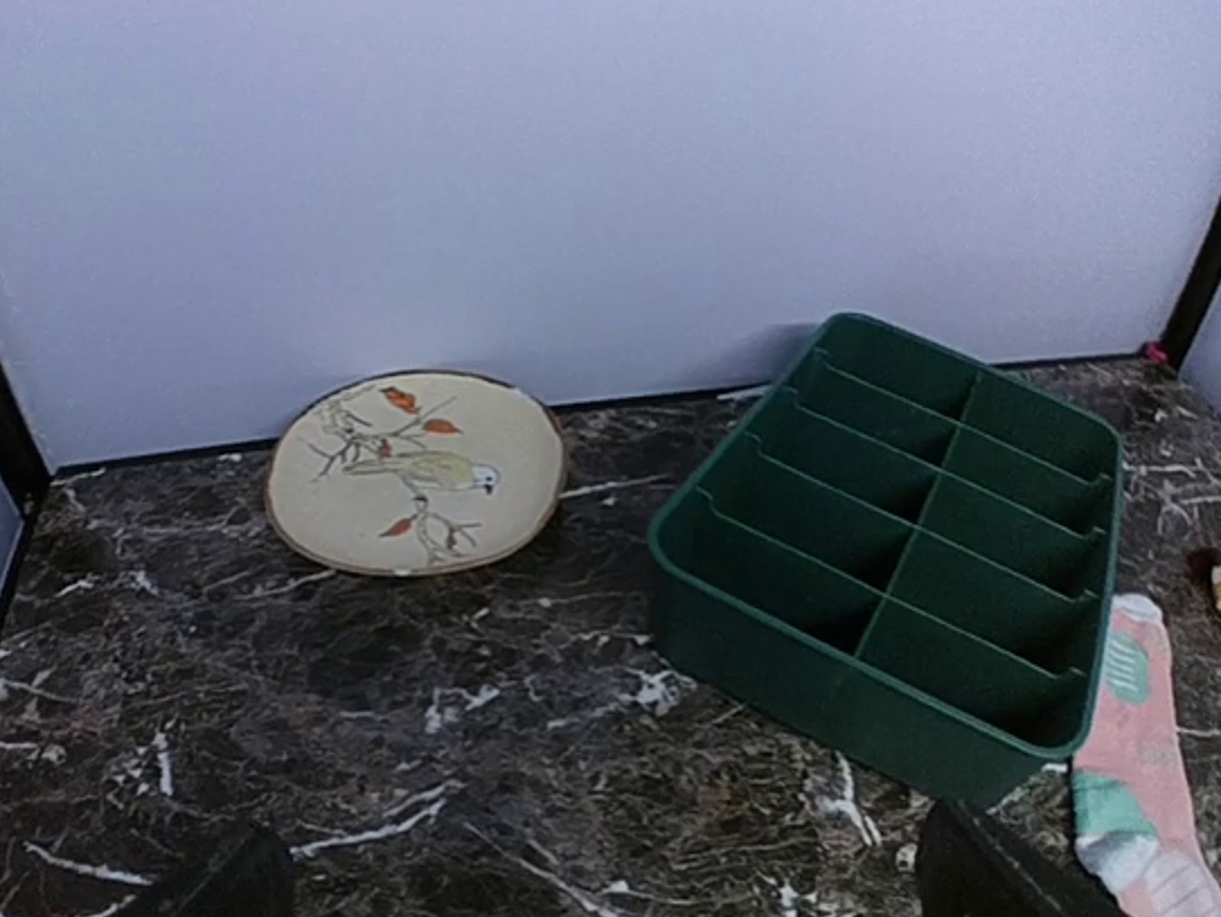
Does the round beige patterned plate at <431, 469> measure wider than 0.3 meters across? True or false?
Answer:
false
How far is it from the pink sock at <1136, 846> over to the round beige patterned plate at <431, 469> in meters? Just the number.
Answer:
0.482
